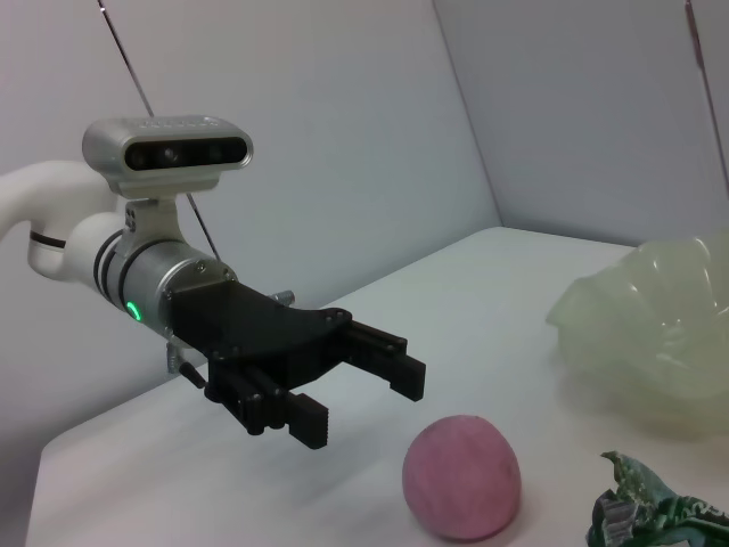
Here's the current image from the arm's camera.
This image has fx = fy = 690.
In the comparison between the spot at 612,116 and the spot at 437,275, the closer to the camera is the spot at 612,116.
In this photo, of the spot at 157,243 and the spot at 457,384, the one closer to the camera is the spot at 157,243.
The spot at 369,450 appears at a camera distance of 0.509 m.
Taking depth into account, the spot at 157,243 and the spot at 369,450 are 0.216 m apart.
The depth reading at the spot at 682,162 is 0.589 m.
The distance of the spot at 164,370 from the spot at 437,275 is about 0.339 m.
